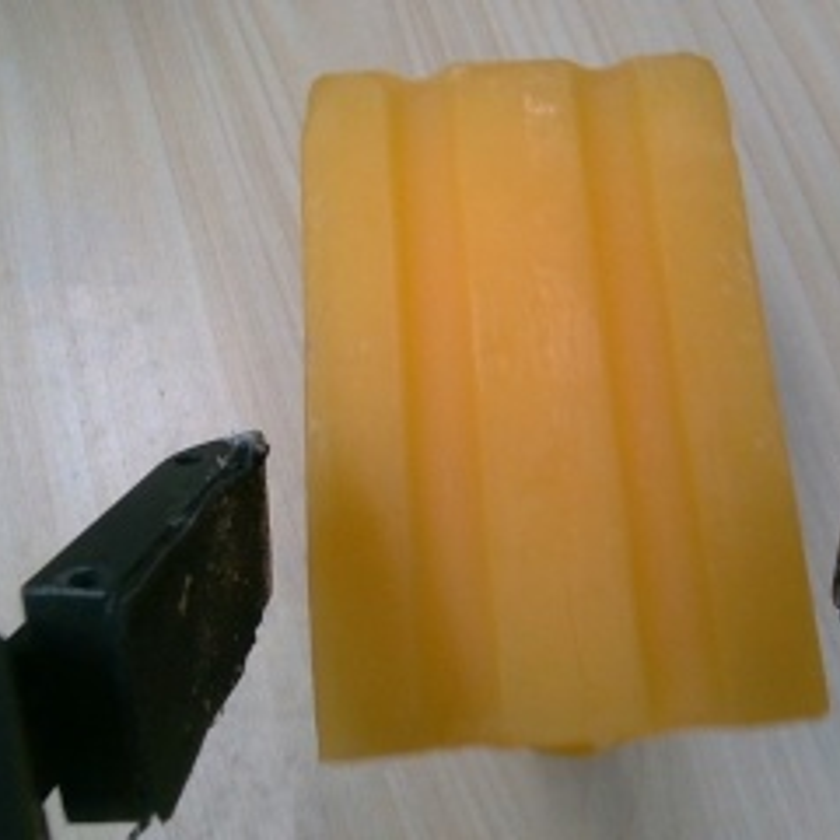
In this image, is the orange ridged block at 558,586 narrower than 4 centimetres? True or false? False.
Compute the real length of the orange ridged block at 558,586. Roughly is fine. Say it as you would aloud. Eleven centimetres.
